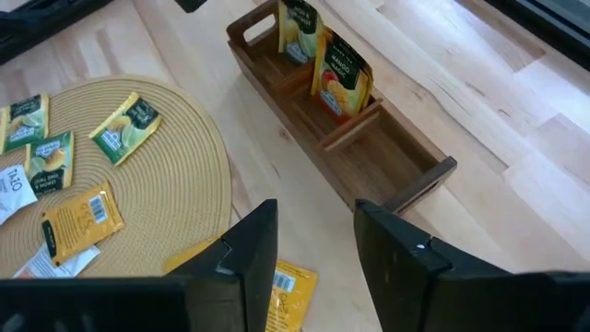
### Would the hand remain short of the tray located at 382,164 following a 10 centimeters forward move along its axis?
Yes

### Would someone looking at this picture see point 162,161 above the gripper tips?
Yes

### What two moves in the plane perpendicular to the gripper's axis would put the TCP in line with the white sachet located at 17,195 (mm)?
Left by 326 millimeters, then down by 94 millimeters

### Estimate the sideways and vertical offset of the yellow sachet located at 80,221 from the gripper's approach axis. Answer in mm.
Left by 233 millimeters, then down by 108 millimeters

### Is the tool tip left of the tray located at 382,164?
Yes

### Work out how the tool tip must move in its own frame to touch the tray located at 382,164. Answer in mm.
Right by 72 millimeters, then down by 42 millimeters, then forward by 170 millimeters

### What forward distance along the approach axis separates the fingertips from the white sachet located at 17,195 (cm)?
About 21 centimeters

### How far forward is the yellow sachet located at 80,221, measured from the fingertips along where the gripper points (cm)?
About 18 centimeters

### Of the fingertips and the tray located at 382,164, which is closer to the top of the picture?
The tray located at 382,164

